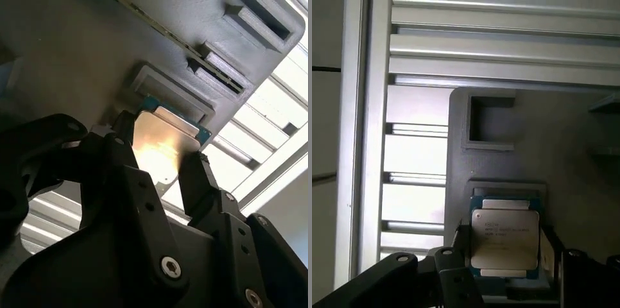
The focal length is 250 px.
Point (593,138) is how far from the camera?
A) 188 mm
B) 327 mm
A) 188 mm
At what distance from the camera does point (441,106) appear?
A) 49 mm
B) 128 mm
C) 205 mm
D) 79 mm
C) 205 mm
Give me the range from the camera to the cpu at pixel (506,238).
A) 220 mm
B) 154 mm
B) 154 mm
